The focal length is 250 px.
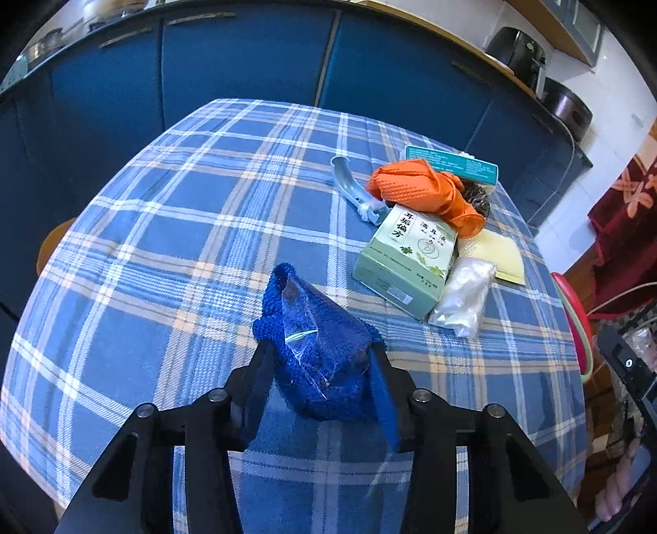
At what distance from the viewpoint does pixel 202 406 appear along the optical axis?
68 millimetres

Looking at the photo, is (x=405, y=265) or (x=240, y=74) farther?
(x=240, y=74)

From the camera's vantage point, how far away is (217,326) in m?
0.132

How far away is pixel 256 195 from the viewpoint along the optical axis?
20.0cm

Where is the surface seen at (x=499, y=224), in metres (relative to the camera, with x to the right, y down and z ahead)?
(0.233, -0.073, 0.270)

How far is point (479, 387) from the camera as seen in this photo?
0.140 m

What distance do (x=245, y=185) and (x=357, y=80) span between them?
471 millimetres

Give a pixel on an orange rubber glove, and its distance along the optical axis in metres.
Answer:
(427, 189), 0.165 metres

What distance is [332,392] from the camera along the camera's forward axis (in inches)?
3.83

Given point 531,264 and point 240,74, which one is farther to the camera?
point 240,74

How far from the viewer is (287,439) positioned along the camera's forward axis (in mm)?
106

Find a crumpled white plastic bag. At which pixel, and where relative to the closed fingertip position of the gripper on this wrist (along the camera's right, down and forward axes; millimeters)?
(464, 296), offset (92, -25, 15)

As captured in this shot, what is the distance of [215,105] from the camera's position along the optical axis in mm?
327

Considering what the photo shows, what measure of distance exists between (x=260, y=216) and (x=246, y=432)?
0.513ft

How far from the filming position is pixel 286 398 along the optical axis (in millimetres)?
109

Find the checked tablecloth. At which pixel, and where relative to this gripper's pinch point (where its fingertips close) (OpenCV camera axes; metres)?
(164,230), offset (-0.118, -0.072, 0.030)

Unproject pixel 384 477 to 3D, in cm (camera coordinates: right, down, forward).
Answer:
(3.2, 10.3, 10.1)

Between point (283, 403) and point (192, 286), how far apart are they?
0.288 ft

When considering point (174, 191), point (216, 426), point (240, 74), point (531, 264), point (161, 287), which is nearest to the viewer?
point (216, 426)

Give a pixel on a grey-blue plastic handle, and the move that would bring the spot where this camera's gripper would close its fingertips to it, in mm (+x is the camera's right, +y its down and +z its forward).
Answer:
[353,189], offset (28, -116, 84)

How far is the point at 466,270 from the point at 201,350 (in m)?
0.181

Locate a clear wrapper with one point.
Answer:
(316, 349)

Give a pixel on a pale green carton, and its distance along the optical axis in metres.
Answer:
[407,259], 0.154 metres
